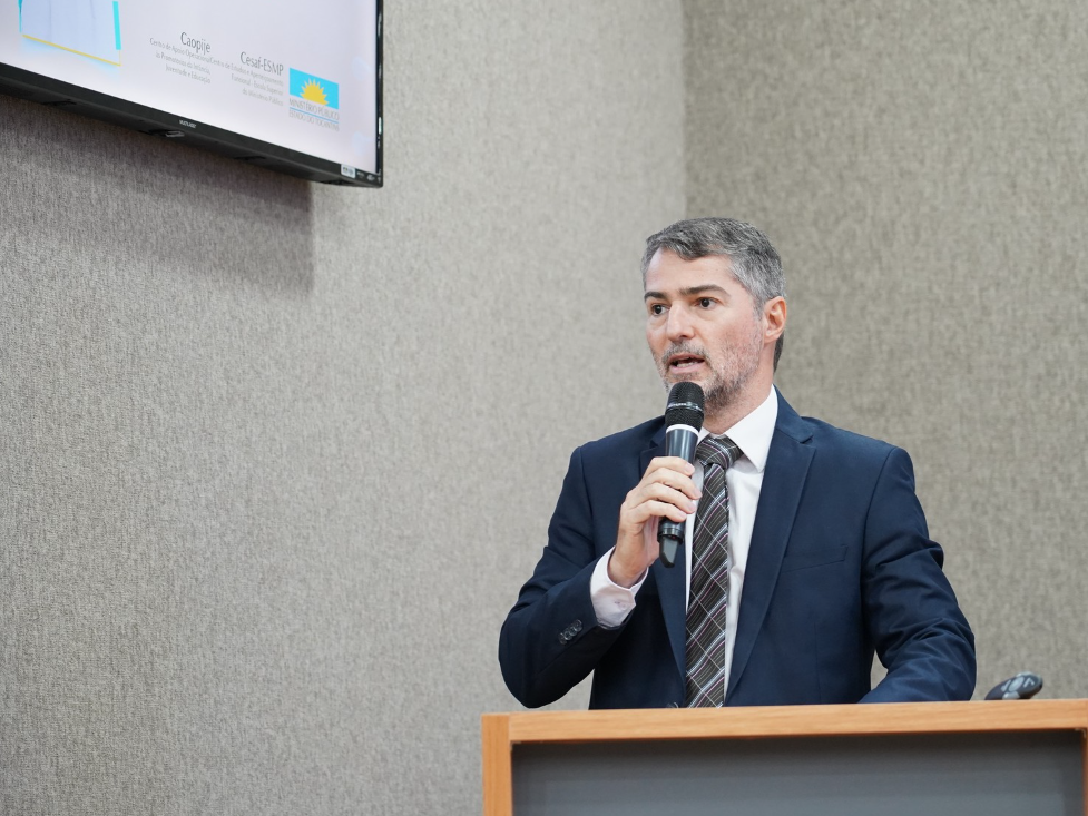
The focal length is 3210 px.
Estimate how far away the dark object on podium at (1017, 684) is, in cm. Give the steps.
Endpoints: (992, 688), (1043, 687)
Real span ≈ 5.3 cm
Span in the image = sqrt((1043 - 992)^2 + (688 - 687)^2) = 51 px
Depth = focal length * real span / span in the image = 3210 * 5.3 / 51 = 333.6 cm
